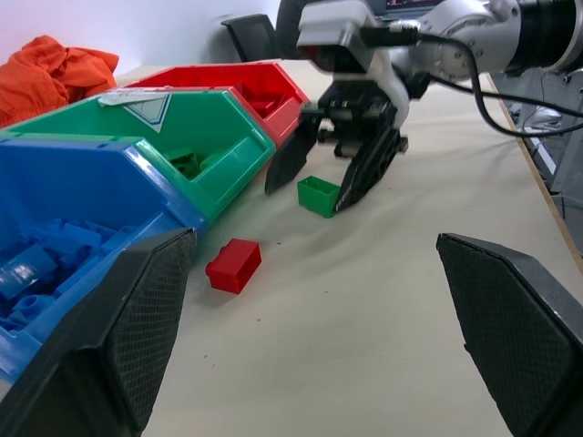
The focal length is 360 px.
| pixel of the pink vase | Can't see any pink vase |
